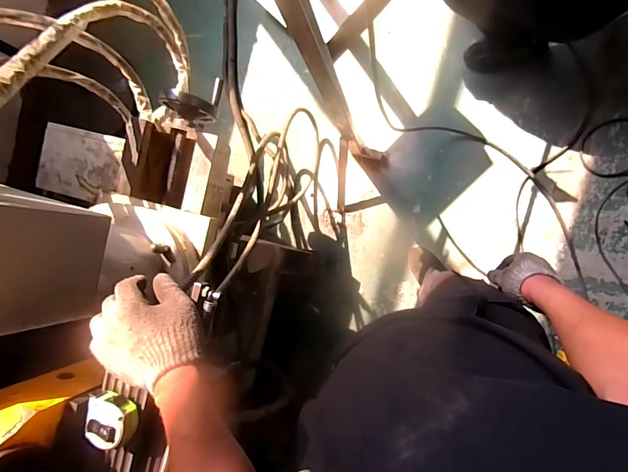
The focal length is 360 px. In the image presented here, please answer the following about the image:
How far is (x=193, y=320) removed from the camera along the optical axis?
449 millimetres

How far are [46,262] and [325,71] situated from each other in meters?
0.619

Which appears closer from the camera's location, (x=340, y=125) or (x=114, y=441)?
(x=114, y=441)

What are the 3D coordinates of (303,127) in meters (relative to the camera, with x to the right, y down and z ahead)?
(-0.037, -0.412, 1.427)

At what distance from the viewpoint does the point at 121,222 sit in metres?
0.935

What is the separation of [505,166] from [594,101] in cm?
36.8

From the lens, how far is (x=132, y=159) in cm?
100.5

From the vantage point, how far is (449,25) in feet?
4.744

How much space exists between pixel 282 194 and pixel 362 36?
71.0cm

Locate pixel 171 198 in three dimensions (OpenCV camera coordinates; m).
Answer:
(-0.390, -0.100, 1.042)

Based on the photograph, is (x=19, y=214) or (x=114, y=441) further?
(x=19, y=214)

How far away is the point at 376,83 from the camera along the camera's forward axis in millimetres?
1436

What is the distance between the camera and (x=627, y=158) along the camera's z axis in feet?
4.030

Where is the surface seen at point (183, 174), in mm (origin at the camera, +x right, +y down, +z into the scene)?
(-360, -167, 1054)

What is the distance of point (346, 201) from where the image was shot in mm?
1422

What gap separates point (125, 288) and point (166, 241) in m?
0.461

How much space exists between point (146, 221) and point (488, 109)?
4.093ft

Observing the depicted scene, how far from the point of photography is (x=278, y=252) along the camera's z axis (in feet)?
4.512

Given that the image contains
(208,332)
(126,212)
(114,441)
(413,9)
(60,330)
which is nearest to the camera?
(114,441)

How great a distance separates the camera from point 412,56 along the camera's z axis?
57.01 inches

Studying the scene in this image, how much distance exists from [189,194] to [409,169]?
842 mm

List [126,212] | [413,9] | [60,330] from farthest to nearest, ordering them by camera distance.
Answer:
[413,9], [126,212], [60,330]

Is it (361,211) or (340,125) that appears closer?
(340,125)
